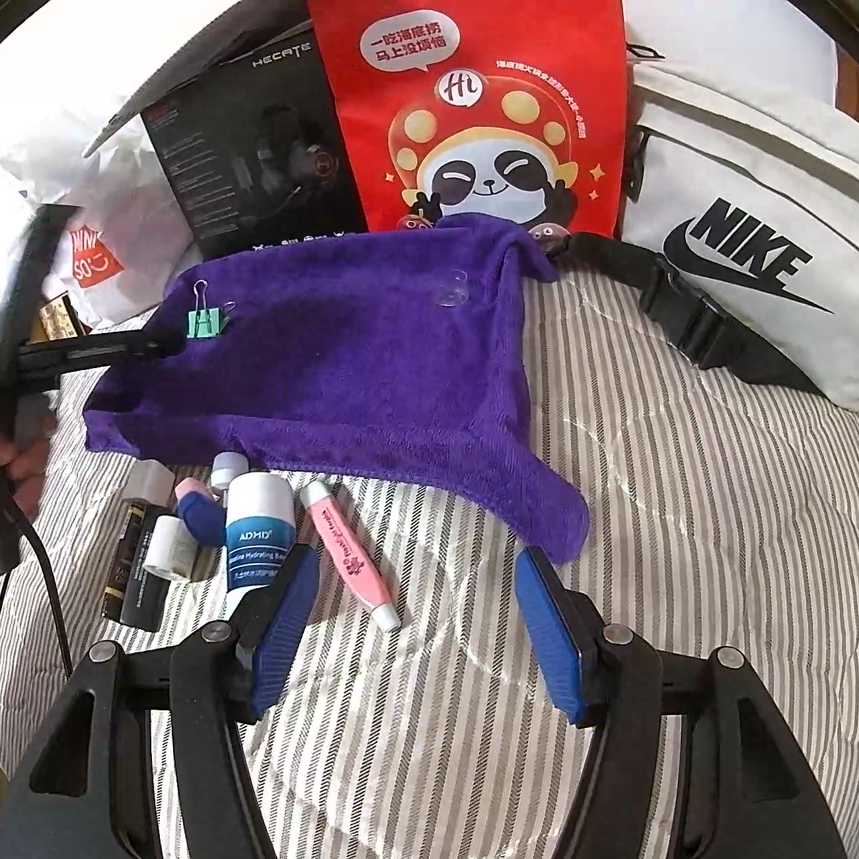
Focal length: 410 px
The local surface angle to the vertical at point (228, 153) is 0°.
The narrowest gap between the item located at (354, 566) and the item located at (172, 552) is 6.9 cm.
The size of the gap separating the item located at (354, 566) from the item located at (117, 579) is 11.3 cm.
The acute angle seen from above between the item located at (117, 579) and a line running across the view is 90°.
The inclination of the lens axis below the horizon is 52°.
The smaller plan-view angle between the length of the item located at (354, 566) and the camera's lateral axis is 57°.
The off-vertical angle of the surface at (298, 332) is 89°.
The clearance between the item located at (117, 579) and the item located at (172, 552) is 2.3 cm.
